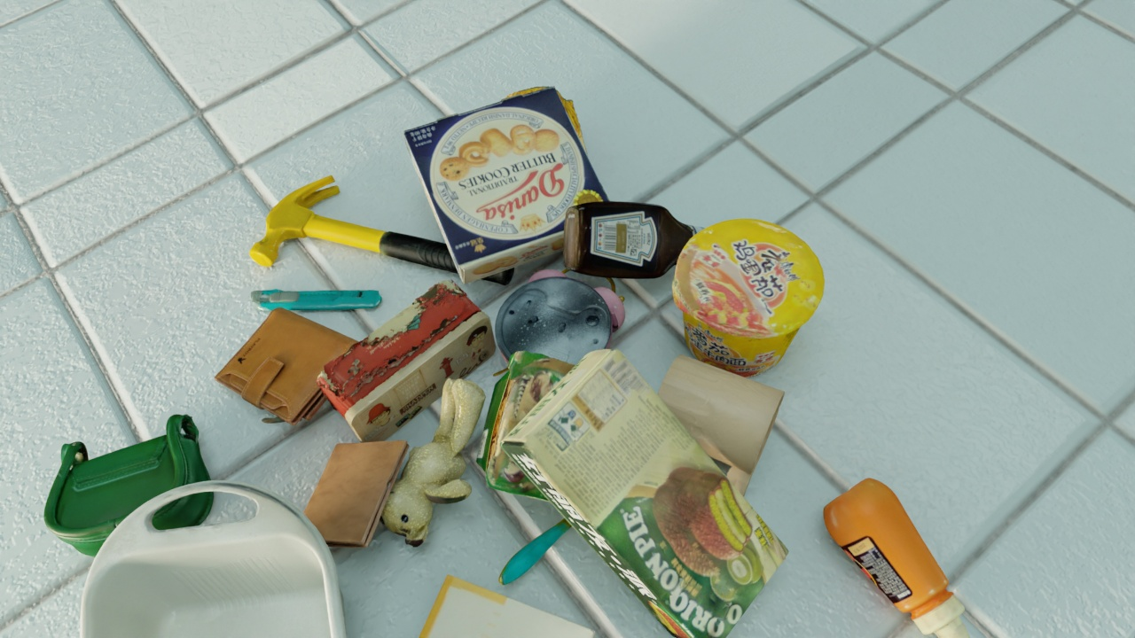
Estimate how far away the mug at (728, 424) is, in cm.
76.3
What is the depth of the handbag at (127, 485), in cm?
76.7
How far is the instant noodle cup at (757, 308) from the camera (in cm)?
80.8
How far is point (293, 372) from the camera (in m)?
0.818
